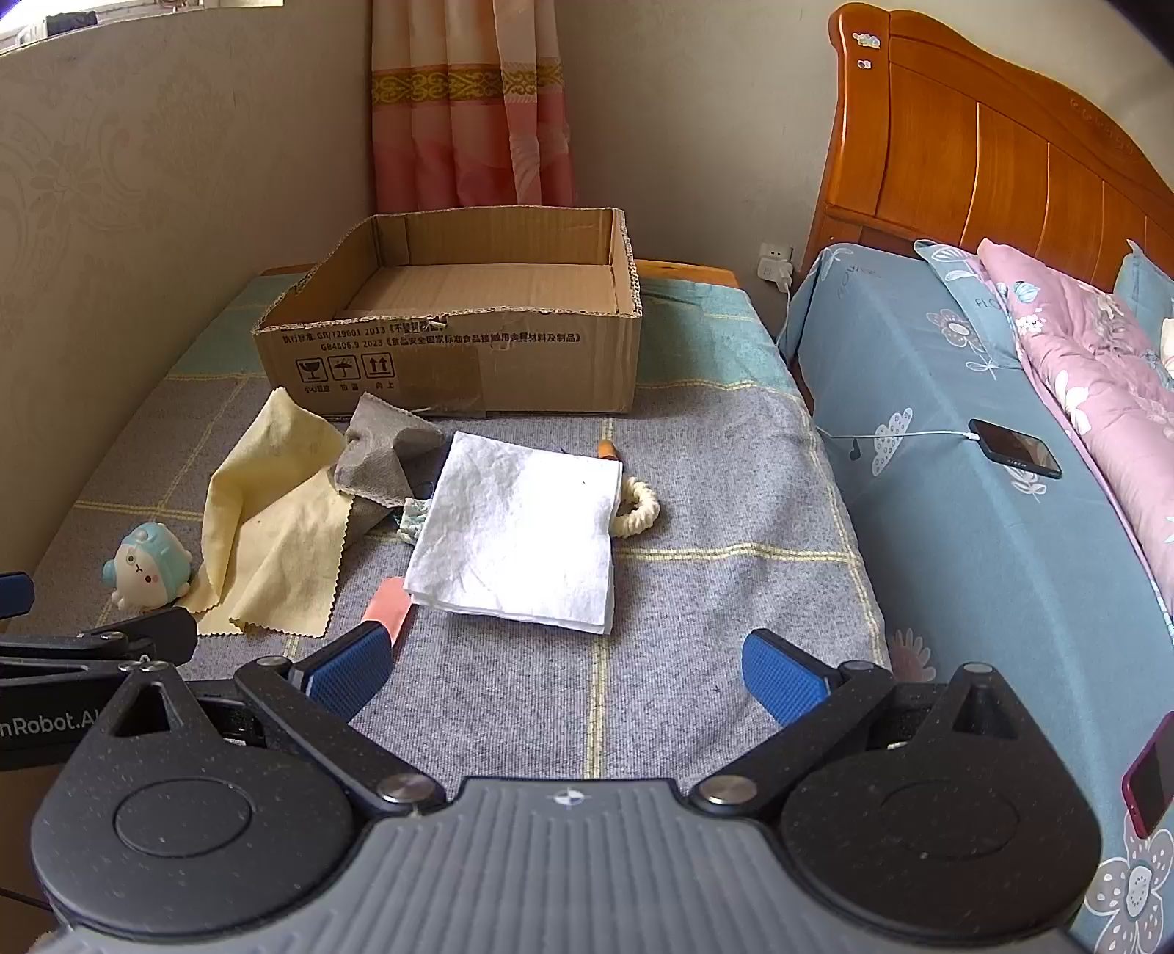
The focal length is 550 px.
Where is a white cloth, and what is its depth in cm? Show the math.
Position in the image: (515, 541)
Edge pixels: (427, 516), (610, 550)
Span in pixels = sqrt((610 - 427)^2 + (550 - 516)^2) = 186 px
Real span: about 9.1 cm
Distance = focal length * real span / span in pixels = 550 * 9.1 / 186 = 26.9 cm
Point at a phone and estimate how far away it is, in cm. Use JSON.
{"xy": [1012, 448], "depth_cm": 54.7}
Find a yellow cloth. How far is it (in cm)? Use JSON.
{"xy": [275, 514], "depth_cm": 27.7}
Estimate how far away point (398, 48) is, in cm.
63.6
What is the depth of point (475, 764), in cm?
21.2
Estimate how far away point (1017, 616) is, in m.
0.43
